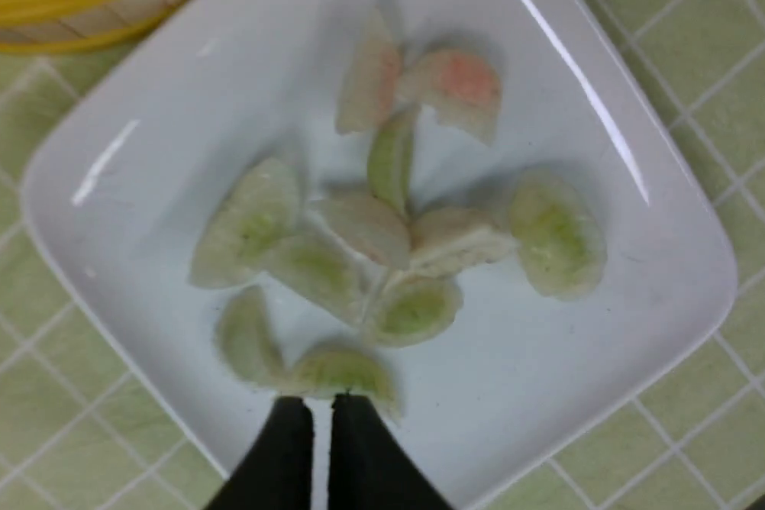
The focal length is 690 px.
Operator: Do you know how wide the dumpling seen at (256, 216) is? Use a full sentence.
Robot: A gripper closing on the dumpling seen at (256, 216) needs an opening of about 0.027 m.
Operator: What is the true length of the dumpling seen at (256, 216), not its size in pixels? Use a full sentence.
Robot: Based on the photo, the length of the dumpling seen at (256, 216) is estimated at 0.059 m.
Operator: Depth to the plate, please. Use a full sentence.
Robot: Relative to the camera, the plate sits at a depth of 0.285 m.
